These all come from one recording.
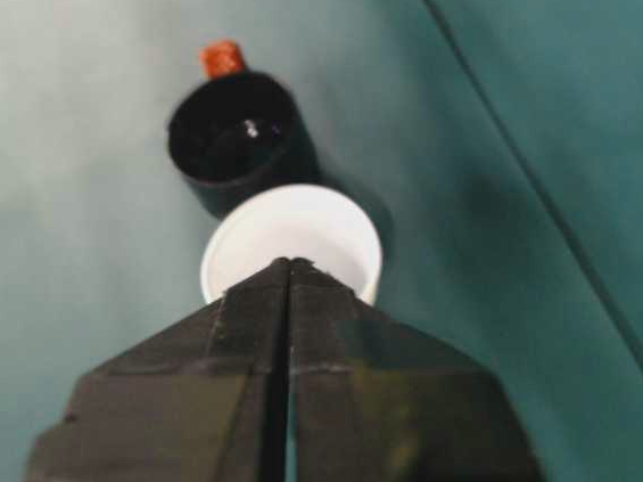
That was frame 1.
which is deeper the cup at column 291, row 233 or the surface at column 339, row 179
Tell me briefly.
I'd go with the surface at column 339, row 179.

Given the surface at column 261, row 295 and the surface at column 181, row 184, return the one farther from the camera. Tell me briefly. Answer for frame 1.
I'd go with the surface at column 181, row 184.

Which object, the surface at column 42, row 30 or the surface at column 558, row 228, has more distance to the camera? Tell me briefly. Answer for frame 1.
I think the surface at column 42, row 30.

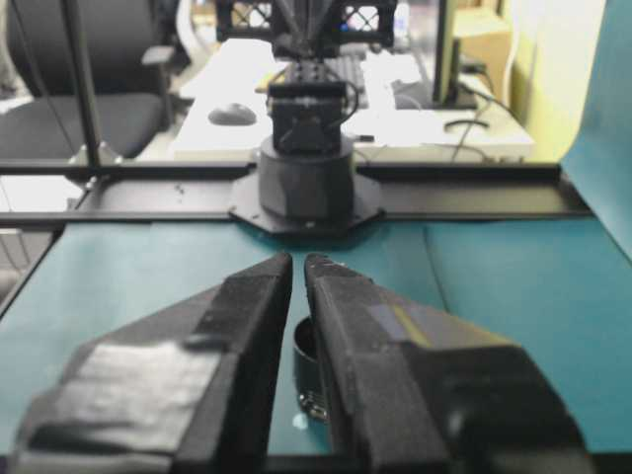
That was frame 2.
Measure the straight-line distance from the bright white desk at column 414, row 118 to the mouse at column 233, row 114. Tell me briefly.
I'd say 38.8 cm.

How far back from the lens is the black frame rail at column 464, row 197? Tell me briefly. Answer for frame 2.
Approximately 92.3 cm.

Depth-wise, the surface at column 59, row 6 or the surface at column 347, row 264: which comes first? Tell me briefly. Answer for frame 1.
It looks like the surface at column 347, row 264 is nearer.

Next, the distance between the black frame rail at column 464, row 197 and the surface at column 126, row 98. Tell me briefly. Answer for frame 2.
Roughly 174.5 cm in a straight line.

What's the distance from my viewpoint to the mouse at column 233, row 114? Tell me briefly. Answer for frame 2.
Maybe 131.3 cm.

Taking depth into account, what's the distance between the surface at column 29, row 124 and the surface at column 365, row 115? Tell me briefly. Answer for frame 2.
Somewhere around 123.9 cm.

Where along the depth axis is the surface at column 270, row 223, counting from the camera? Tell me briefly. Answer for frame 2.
Estimated at 79.2 cm.

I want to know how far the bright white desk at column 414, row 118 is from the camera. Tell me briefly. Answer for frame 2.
I'd estimate 134.1 cm.

